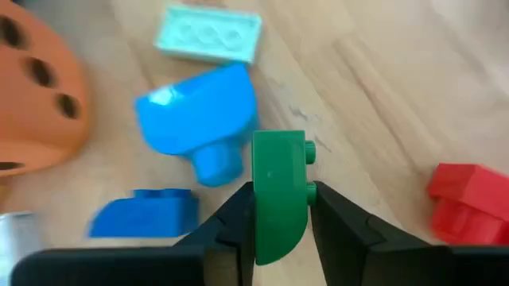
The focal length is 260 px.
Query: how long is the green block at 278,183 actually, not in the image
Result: About 44 mm.
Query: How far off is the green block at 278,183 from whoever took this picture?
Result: 91 mm from the camera.
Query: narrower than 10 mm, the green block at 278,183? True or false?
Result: False.
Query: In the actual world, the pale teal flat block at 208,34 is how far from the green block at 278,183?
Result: 118 mm
